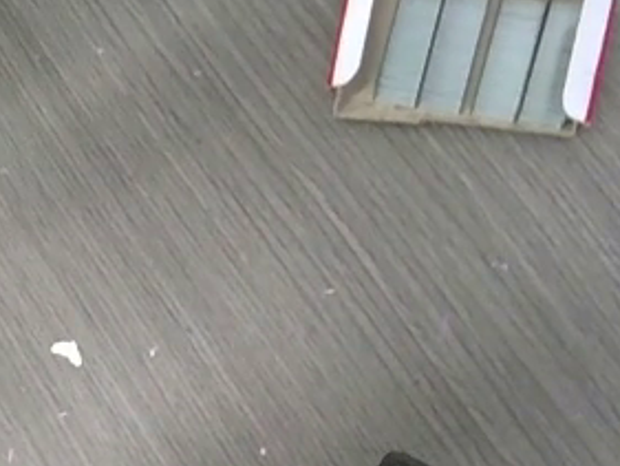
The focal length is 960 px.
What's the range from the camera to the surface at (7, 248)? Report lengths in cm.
29.8
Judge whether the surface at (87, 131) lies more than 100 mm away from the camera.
Yes
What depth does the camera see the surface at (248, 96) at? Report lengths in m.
0.304
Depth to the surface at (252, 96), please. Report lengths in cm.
30.4
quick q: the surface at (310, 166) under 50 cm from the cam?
Yes
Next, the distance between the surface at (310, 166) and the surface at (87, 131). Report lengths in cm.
7.1
